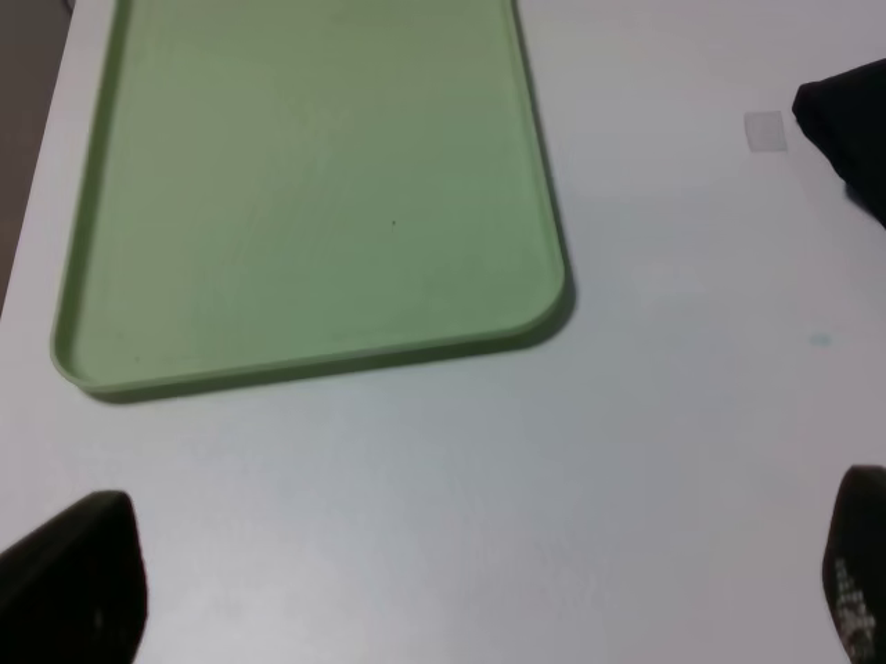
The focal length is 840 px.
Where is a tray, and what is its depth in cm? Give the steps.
Pixel: (314, 197)
Opposite edges: (80, 197), (550, 197)
Apparent size = 550 - 80 = 470 px
Actual size: about 26.9 cm
Distance = focal length * actual size / apparent size = 840 * 26.9 / 470 = 48.1 cm
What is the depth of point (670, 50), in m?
0.51
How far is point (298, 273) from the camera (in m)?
0.45
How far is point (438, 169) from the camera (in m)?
0.48
